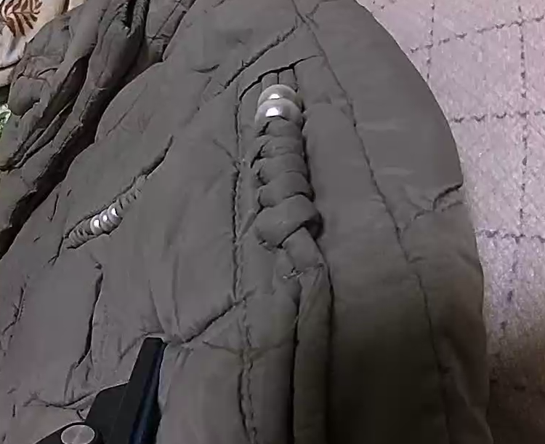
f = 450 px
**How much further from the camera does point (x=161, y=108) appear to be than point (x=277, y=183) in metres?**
0.117 meters.

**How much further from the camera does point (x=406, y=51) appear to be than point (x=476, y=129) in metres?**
0.036 meters.

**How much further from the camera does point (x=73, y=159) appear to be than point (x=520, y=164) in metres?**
0.283 meters.

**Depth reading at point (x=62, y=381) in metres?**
0.149 meters.

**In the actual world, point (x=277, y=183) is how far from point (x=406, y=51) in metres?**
0.086 meters.

